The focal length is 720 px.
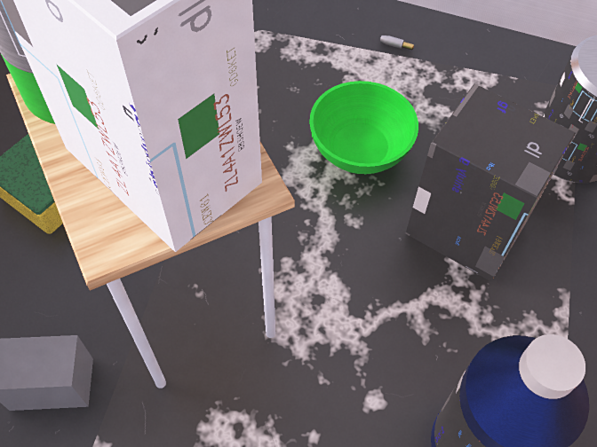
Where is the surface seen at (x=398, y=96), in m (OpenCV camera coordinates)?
(0.087, -0.110, 0.621)

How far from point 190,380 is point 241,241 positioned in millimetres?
121

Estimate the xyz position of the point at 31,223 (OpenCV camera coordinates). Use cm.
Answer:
(-21.9, 0.0, 59.3)

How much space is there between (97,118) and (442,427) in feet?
0.98

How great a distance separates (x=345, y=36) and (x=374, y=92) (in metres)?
0.10

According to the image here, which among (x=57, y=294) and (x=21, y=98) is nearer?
(x=21, y=98)

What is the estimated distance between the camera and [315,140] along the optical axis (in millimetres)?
594

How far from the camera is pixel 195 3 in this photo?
0.809ft

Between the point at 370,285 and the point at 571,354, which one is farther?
the point at 370,285

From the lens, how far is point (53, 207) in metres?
0.57

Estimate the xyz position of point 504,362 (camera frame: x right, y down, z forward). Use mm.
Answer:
(113, 76, 391)

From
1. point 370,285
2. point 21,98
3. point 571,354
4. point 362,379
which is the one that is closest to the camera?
point 571,354

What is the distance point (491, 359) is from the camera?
0.40m

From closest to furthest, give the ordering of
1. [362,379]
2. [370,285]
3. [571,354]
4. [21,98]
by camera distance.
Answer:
[571,354]
[21,98]
[362,379]
[370,285]

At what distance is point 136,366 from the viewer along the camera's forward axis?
0.53 meters

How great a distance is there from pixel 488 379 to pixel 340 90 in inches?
12.46

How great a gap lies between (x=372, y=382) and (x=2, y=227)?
0.32m

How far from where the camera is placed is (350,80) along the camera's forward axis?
677mm

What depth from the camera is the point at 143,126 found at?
26.9cm

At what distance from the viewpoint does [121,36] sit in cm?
23.1

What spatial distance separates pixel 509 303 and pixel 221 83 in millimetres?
355

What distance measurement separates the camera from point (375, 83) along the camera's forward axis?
0.63 m

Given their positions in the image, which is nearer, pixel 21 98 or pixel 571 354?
pixel 571 354
